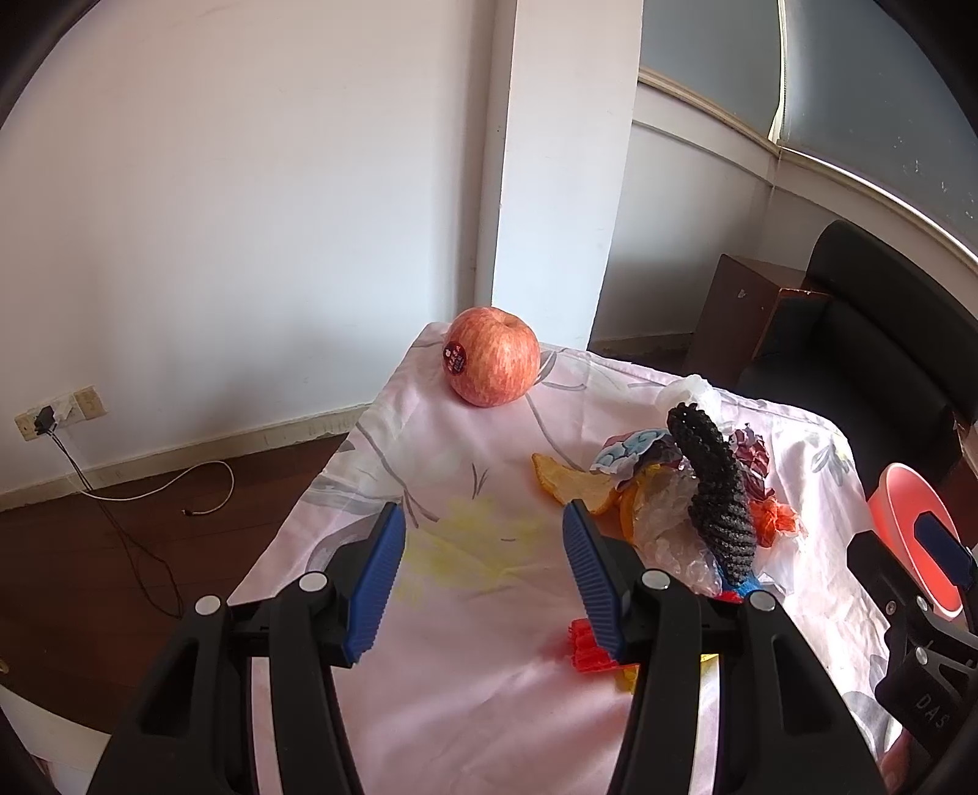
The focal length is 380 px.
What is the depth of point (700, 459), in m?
0.15
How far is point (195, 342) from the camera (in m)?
0.63
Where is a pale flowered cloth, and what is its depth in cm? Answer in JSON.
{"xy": [466, 696], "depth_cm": 15.1}
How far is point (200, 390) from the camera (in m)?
0.70
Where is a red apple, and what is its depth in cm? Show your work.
Position in the image: (490, 354)
Endpoints: (442, 357), (540, 357)
Span in the image = 540 - 442 = 98 px
Actual span ≈ 7.8 cm
Distance from the camera = focal length * actual span / span in the image = 380 * 7.8 / 98 = 30.2 cm
